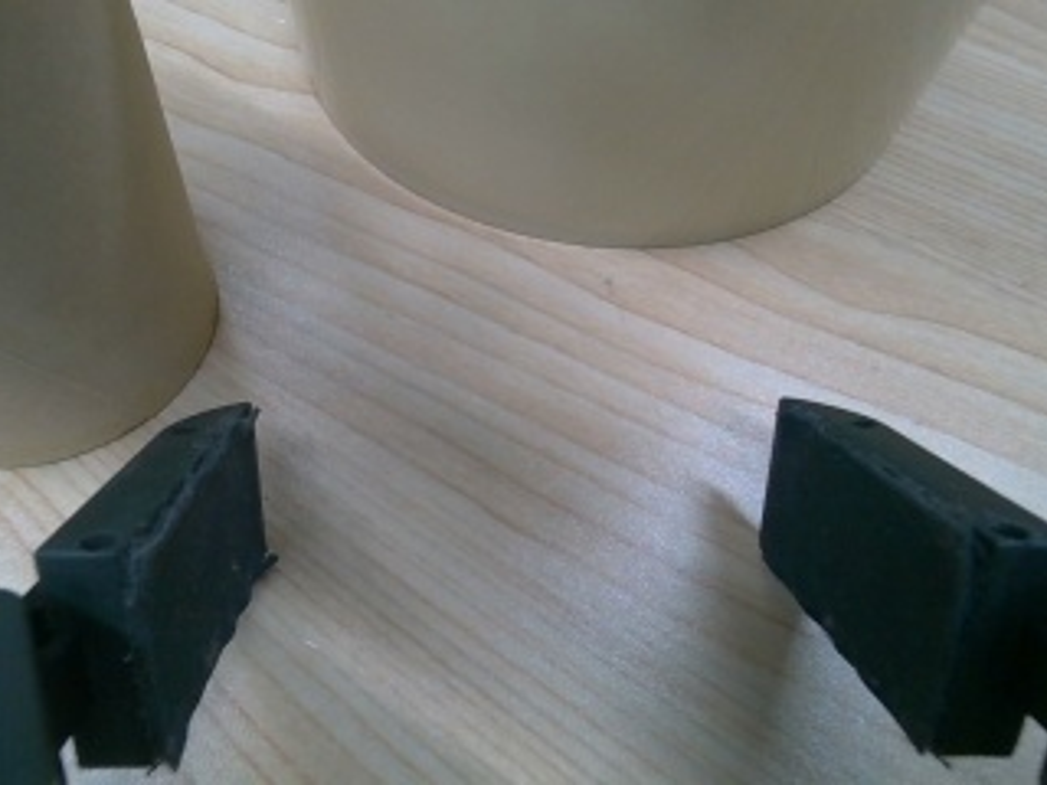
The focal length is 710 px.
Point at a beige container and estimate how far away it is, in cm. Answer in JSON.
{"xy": [597, 122], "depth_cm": 10.9}
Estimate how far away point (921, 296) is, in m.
0.125
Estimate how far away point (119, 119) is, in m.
0.082
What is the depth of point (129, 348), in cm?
10.0
